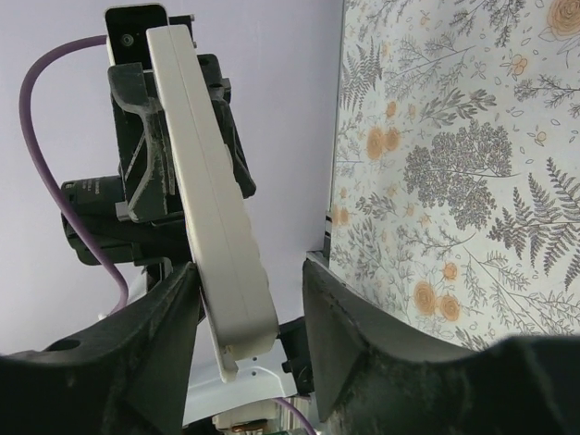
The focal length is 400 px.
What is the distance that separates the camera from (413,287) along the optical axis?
499 mm

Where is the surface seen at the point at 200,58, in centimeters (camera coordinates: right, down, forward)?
(-5.7, -10.1, 25.1)

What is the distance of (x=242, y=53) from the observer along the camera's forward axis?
69.5 cm

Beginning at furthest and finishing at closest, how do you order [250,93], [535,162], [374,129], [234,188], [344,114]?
[250,93] → [344,114] → [374,129] → [535,162] → [234,188]

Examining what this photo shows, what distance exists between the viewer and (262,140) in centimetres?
74.2

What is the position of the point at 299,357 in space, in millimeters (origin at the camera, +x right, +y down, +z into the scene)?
(10, 164, 469)

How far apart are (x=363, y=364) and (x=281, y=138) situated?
70.3 cm

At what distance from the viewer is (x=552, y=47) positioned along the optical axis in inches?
12.87

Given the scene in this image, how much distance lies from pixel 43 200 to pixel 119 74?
0.521 m

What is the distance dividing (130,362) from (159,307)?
28 mm

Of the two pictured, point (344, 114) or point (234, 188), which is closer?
point (234, 188)

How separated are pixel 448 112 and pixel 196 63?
13.33 inches

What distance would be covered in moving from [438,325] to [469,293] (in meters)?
0.065

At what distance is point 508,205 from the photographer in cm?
36.8

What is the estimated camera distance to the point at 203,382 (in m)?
0.458

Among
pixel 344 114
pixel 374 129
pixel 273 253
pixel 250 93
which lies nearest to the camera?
pixel 374 129

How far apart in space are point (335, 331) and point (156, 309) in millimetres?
43

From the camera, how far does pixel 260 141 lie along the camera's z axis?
2.432ft

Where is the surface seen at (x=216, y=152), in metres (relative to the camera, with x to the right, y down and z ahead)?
(-0.027, -0.024, 0.146)

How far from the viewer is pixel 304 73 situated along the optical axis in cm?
73.8

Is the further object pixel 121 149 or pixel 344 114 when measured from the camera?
pixel 344 114

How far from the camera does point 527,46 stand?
346 mm

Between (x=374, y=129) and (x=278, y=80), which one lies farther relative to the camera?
(x=278, y=80)
